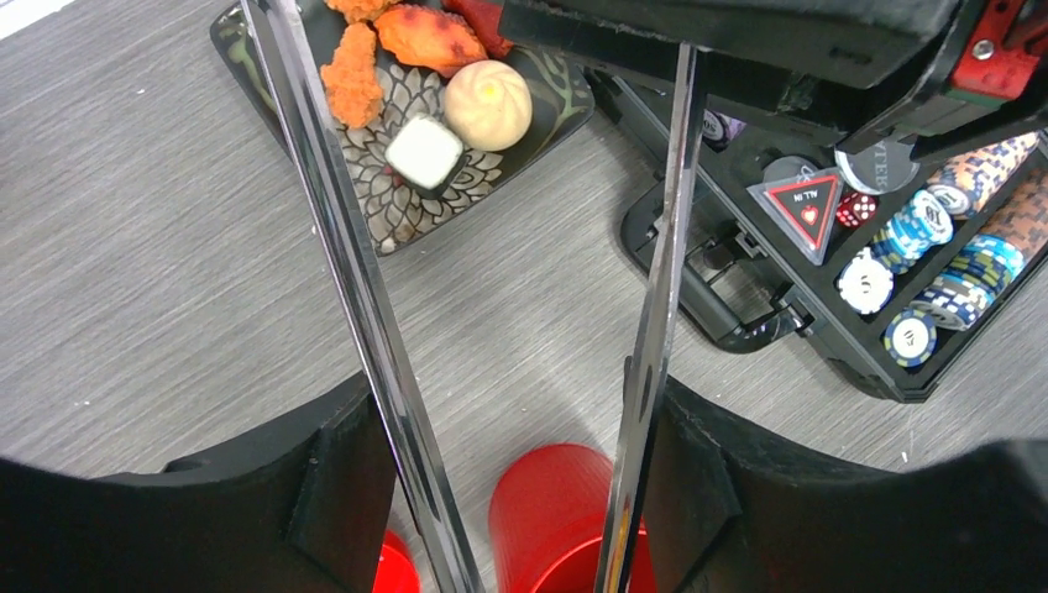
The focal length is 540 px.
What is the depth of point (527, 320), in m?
0.39
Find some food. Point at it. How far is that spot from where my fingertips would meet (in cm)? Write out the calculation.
Where the fingertips would meet: pixel (514, 364), depth: about 14.9 cm
Food: pixel (486, 93), depth: about 34.1 cm
Ahead = object depth - fingertip depth = 34.1 - 14.9 = 19.2 cm
Right of the fingertips: about -2.1 cm
Down from the fingertips: about -15.0 cm
Straight-line distance = sqrt(ahead^2 + right^2 + down^2) = sqrt(19.2^2 + (-2.1)^2 + (-15.0)^2) = 24.5 cm
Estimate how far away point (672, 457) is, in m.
0.10
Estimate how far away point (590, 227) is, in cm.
39.2
